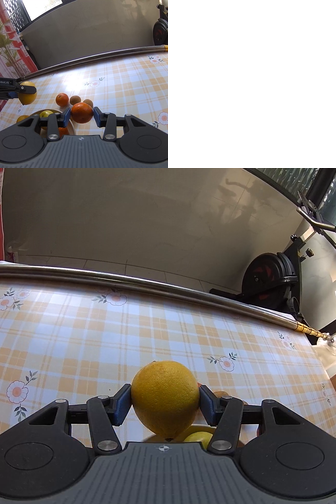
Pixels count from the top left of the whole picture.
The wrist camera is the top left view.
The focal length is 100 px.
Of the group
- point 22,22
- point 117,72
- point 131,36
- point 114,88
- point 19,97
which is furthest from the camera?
point 22,22

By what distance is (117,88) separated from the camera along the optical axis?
9.75 inches

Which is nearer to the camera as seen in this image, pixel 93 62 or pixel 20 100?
pixel 20 100

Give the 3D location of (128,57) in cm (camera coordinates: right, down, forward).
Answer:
(17.8, -10.5, 34.9)

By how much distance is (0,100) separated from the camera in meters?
0.618

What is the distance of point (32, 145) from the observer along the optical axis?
4.2 cm

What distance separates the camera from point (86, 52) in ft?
4.600

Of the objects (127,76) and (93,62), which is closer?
(127,76)

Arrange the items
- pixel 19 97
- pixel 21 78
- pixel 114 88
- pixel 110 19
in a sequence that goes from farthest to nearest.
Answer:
pixel 110 19 > pixel 21 78 > pixel 114 88 > pixel 19 97

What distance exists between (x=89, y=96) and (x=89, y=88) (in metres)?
0.033

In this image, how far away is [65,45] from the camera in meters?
1.379

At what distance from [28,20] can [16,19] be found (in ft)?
1.412

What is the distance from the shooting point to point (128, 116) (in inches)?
3.34

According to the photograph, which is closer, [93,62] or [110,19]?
[93,62]

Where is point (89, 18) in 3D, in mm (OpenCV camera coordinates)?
(79, -874, 1066)

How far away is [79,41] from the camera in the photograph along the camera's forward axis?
1309 mm

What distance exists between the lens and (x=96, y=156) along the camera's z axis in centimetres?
3.8

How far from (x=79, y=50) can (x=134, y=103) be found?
1.341 meters

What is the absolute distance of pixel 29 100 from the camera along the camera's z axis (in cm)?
20.3

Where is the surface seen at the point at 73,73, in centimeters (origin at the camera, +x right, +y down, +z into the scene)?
(-4.1, -4.5, 39.6)

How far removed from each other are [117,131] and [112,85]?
135mm

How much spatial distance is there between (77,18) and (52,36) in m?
0.488

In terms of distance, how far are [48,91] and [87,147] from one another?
0.340 metres
